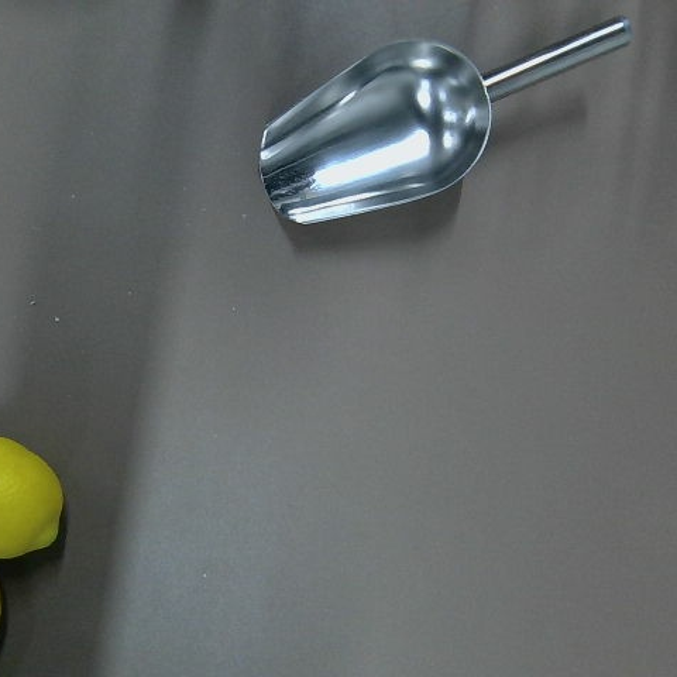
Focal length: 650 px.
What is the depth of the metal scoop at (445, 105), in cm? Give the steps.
Real span ≈ 8.6 cm
Edges: (407, 41), (477, 158)
Span in the image = √((477 - 407)² + (158 - 41)²) = 136 px
Depth = focal length · real span / span in the image = 650 · 8.6 / 136 = 41.1 cm
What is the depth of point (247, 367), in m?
0.442
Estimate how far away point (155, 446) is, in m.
0.440
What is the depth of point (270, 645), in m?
0.442
